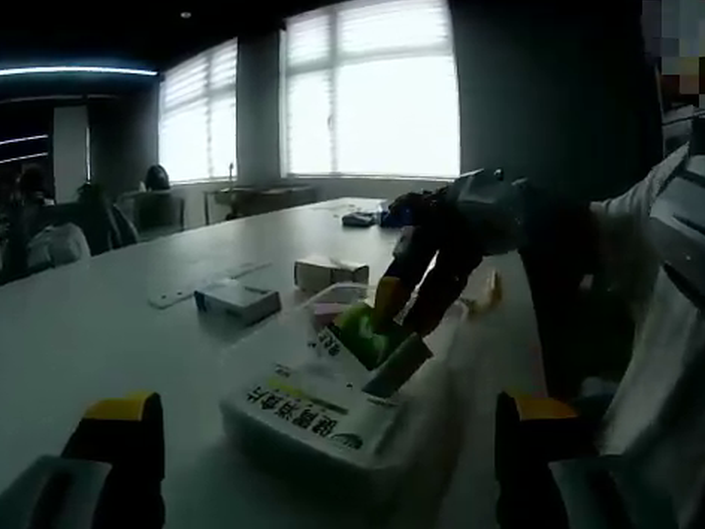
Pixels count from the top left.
<question>Let me know how far beyond pixel [529, 126] pixel [277, 127] sits along the viewing direction. A rough figure will do.</question>
<answer>About 1.0 m.</answer>
<question>Guess how far the white table at [87, 350] is from the lens. A rough figure will do.</question>
<answer>About 0.3 m.</answer>
<question>From the viewpoint of this shot, is pixel [516, 148] under 4 m away?</question>
<answer>Yes.</answer>
<question>Which one's nearer, pixel [96, 150] or the small pale box at [330, 271]?</question>
<answer>The small pale box at [330, 271].</answer>
<question>What's the range from the camera to the small white-and-blue box at [238, 302]? A rough figure will do.</question>
<answer>About 0.4 m.</answer>
